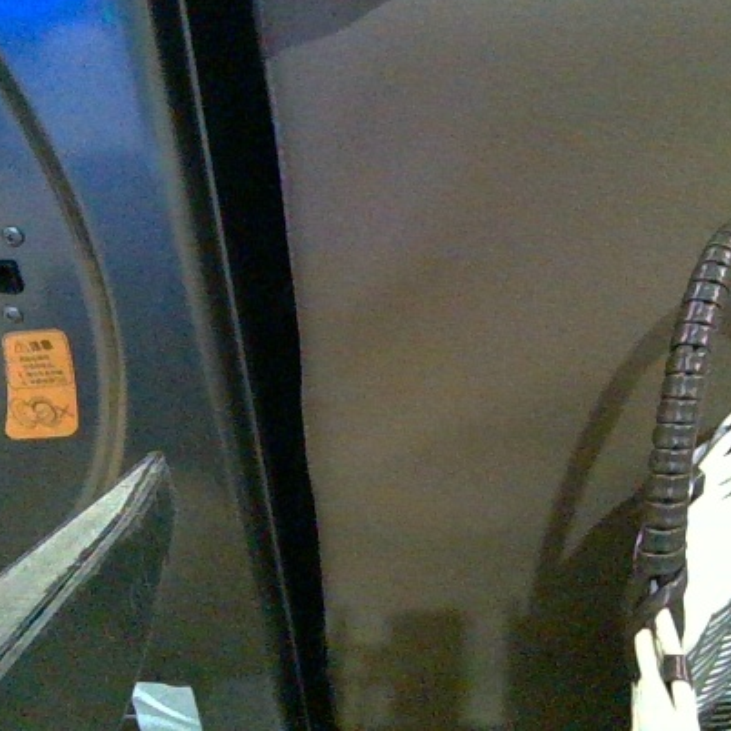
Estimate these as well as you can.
Is the black-and-white woven basket @ (728, 648) farther from the gripper's fingertips than 17 centimetres, taking the shortest straight path?
A: No B: Yes
B
To reach the black-and-white woven basket @ (728, 648), which way would the orange sticker need to slide across the image, right or left?
A: right B: left
A
For moving the black-and-white woven basket @ (728, 648) to the orange sticker, state the direction in the image: up or down.
A: up B: down
A
Along the gripper's pointing axis, does a displacement of 40 centimetres leave the fingertips short of the plane level with the orange sticker?
A: No B: Yes
A
